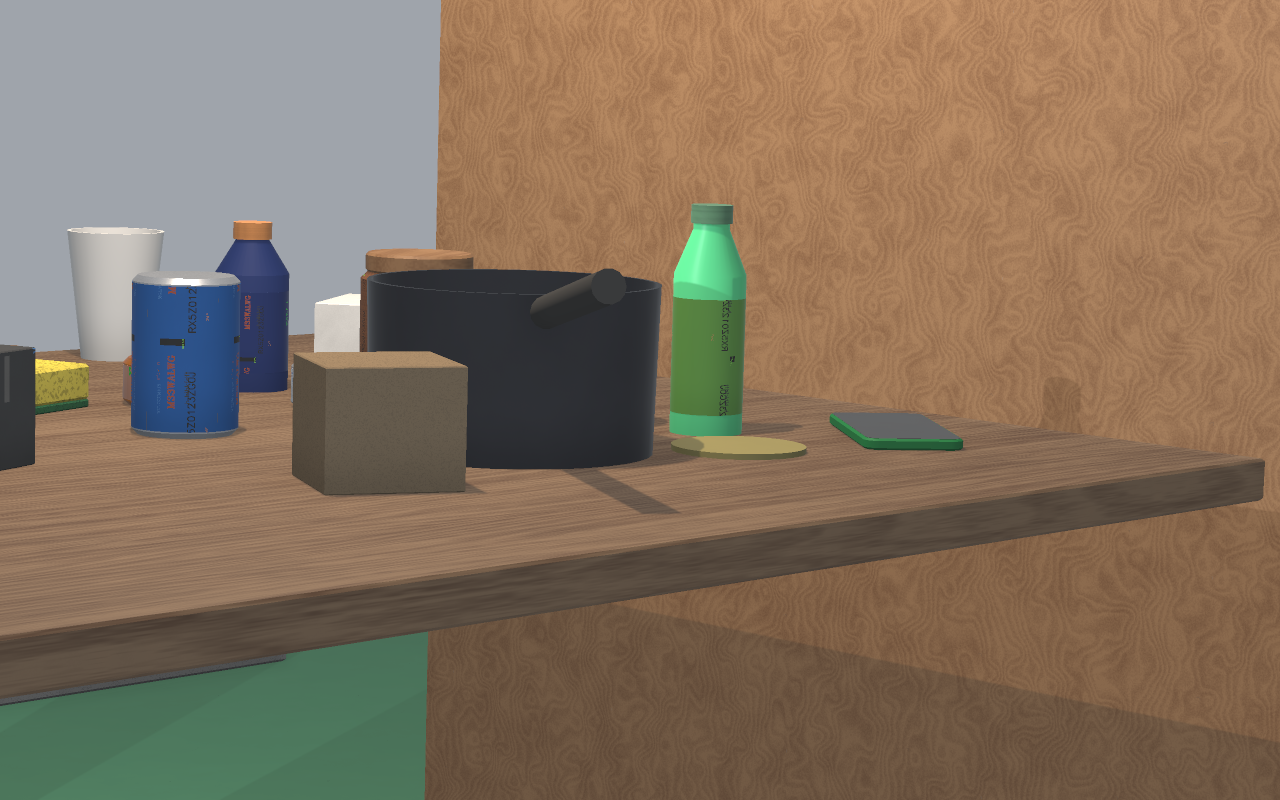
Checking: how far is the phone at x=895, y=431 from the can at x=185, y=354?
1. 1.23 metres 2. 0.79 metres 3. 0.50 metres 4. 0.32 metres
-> 3.
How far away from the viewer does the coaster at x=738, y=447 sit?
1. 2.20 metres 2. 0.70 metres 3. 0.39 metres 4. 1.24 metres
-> 1.
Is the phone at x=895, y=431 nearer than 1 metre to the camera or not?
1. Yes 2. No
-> 2.
